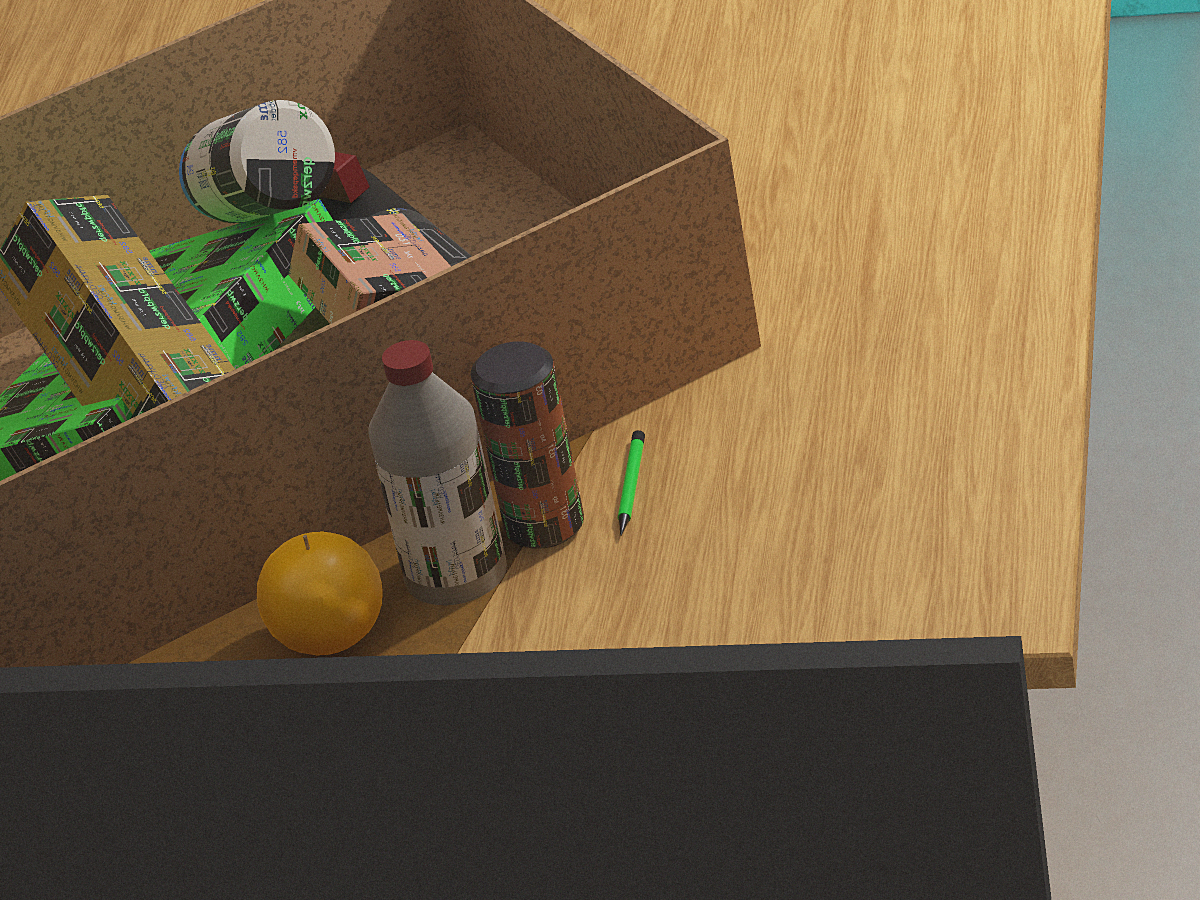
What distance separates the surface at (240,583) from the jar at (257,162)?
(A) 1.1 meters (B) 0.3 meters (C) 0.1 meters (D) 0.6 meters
(B) 0.3 meters
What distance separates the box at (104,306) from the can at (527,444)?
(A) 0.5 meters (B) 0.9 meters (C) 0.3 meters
(C) 0.3 meters
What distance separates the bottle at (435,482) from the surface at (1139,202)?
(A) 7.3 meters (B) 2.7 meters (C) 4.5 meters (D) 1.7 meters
(D) 1.7 meters
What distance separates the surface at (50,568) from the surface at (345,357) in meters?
0.2 meters.
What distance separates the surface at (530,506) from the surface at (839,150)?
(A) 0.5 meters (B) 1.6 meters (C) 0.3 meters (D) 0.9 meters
(A) 0.5 meters
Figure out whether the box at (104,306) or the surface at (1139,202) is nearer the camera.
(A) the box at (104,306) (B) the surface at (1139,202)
(A) the box at (104,306)
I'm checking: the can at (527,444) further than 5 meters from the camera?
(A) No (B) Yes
(A) No
